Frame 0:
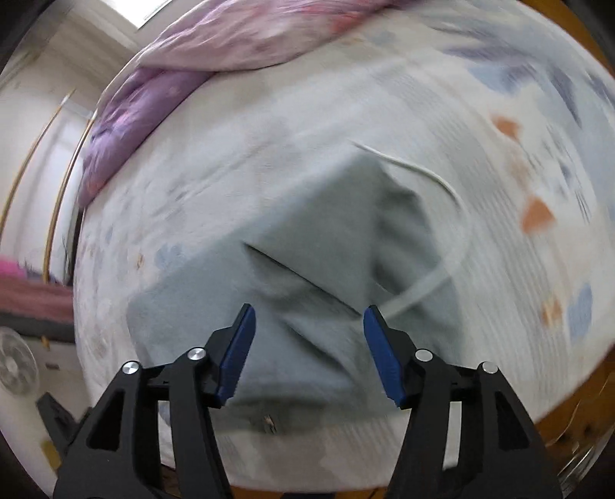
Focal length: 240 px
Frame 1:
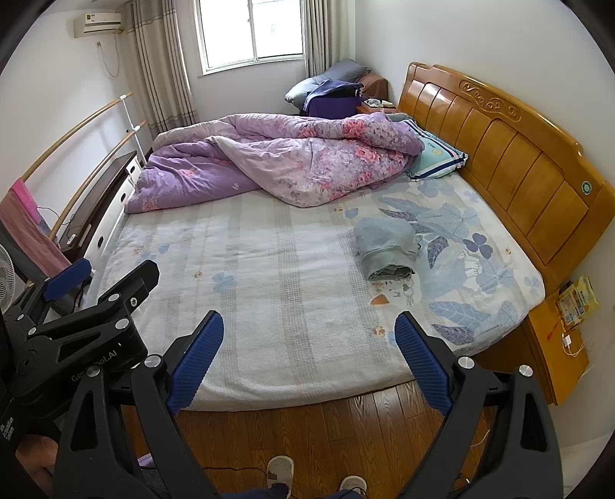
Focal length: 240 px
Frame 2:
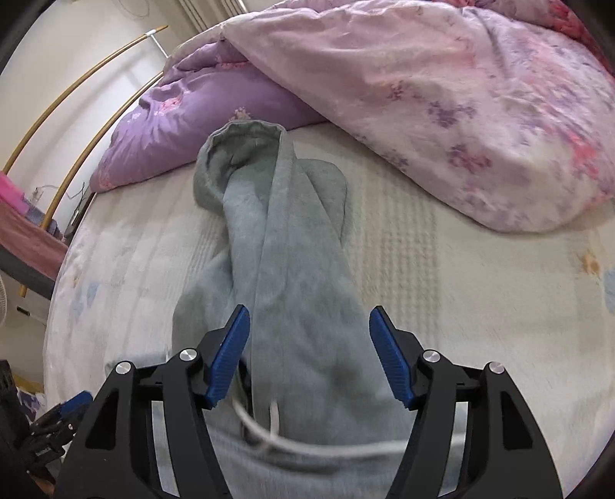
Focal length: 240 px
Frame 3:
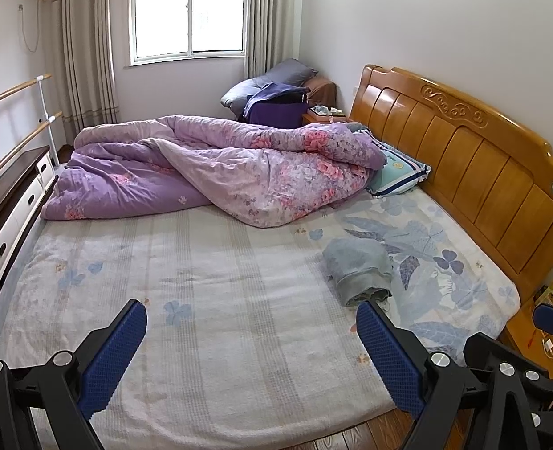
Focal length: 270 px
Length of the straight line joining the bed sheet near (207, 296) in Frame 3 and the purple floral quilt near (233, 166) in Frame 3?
My estimate is 22.6 inches.
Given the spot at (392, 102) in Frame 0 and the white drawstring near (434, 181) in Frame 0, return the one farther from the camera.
It's the spot at (392, 102) in Frame 0.
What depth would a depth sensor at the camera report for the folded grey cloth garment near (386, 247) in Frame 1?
29.7 inches or so.
